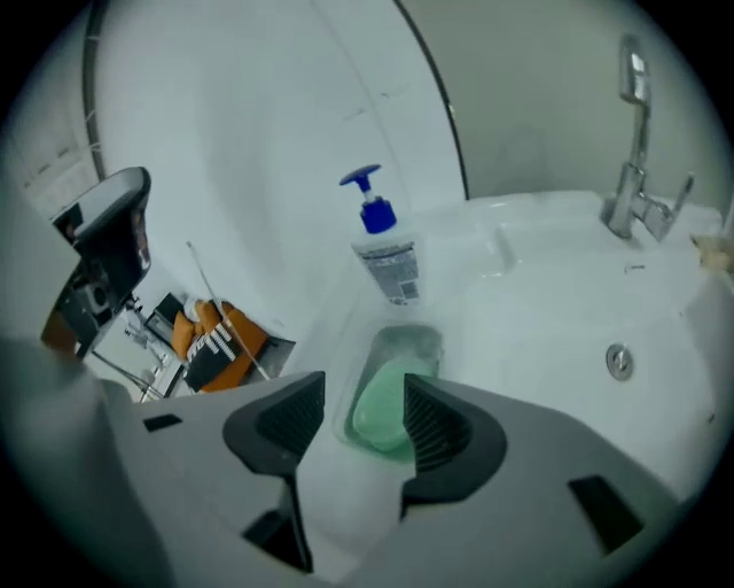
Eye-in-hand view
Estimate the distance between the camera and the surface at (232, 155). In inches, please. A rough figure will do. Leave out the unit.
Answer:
12
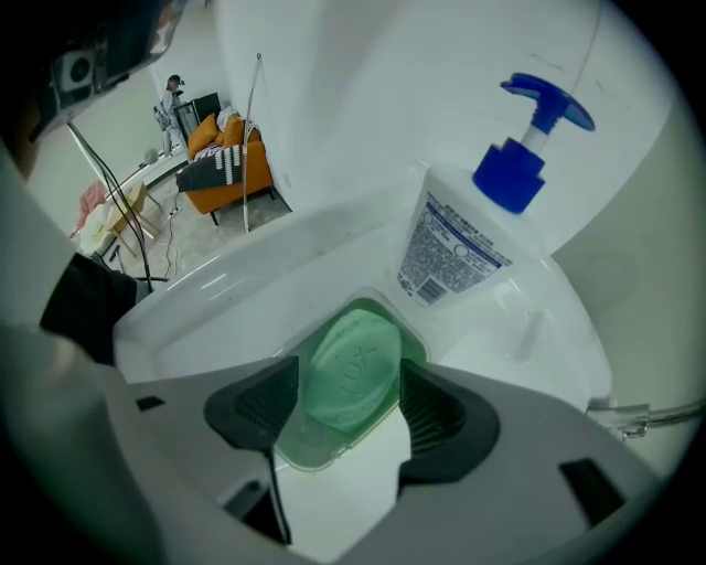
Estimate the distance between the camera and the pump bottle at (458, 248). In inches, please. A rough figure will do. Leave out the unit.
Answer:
3
